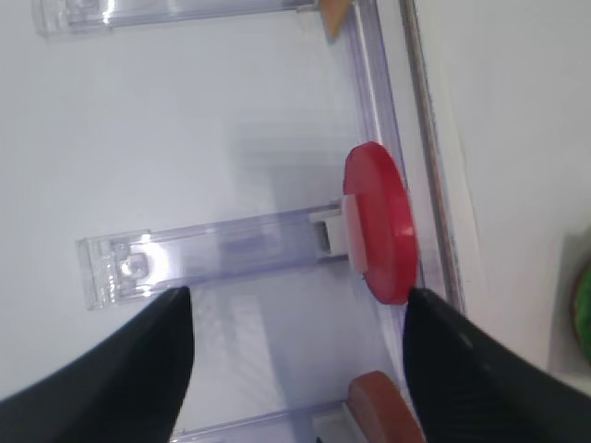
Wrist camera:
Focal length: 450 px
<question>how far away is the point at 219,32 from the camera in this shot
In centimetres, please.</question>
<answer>26.2 cm</answer>
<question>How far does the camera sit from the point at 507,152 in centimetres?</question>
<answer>28.3 cm</answer>
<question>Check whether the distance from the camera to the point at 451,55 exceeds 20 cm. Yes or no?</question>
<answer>Yes</answer>
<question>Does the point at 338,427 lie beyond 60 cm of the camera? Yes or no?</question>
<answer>No</answer>
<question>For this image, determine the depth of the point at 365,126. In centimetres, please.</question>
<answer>27.1 cm</answer>
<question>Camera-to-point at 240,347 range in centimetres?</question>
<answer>25.9 cm</answer>
